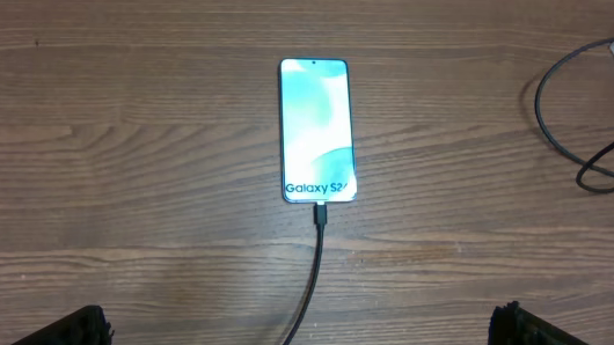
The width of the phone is 0.074 m.
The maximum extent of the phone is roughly 0.157 m.
